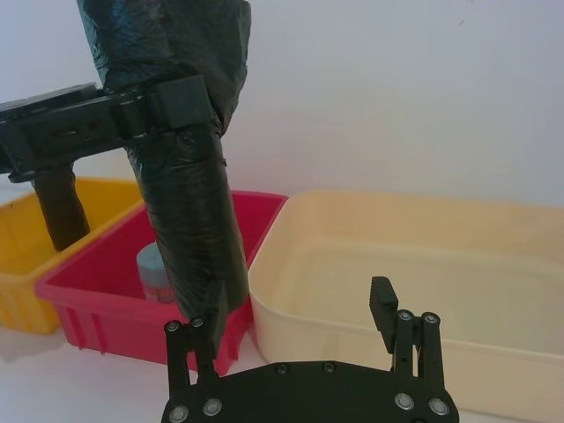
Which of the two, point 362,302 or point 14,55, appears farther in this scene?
point 14,55

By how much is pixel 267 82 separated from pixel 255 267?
28.4 centimetres

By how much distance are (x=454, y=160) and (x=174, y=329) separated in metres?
0.435

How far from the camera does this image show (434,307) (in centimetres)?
37.1

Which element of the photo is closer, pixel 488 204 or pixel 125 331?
pixel 125 331

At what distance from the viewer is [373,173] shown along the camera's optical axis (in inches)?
19.59

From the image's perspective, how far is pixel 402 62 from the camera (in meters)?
0.424

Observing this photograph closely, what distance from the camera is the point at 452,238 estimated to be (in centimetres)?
44.9

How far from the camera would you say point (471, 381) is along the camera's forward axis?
245 mm

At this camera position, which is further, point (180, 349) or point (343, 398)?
point (180, 349)

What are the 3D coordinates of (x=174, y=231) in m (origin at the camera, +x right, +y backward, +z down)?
(-0.055, -0.175, 0.010)

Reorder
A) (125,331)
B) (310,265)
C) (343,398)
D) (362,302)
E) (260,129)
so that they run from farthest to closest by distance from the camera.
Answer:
(260,129), (310,265), (362,302), (125,331), (343,398)

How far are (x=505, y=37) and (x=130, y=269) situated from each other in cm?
50.0

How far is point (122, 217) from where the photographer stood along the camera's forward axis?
402 millimetres

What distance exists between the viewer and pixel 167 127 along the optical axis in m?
0.153

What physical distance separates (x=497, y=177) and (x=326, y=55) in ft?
0.906

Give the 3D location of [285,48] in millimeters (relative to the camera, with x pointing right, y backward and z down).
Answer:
(3, -450, -214)

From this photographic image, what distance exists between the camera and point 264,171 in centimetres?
53.5

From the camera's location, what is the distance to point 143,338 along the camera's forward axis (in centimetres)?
28.9

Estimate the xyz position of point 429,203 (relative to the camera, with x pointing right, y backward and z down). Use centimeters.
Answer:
(18.8, -44.5, -1.1)

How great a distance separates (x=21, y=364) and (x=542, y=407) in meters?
0.416

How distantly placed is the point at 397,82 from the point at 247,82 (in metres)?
0.201

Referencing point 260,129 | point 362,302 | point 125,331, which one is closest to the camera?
point 125,331
